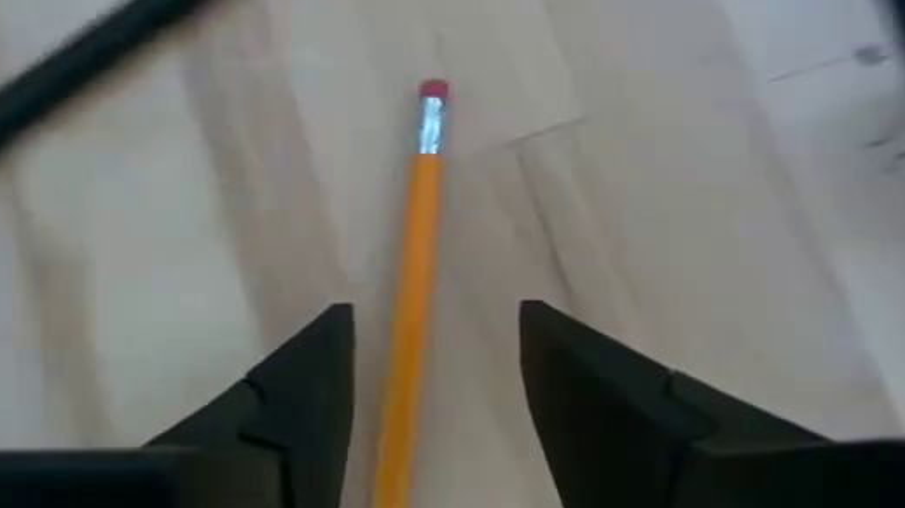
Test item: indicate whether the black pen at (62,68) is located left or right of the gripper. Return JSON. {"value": "left"}
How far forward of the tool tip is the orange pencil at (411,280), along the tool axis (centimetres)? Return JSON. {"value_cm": 2.5}
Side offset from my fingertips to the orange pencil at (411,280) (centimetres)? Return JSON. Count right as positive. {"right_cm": -0.3}
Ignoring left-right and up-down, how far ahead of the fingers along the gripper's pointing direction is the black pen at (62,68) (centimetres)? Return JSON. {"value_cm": 4.2}
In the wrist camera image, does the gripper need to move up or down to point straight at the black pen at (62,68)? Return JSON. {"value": "up"}
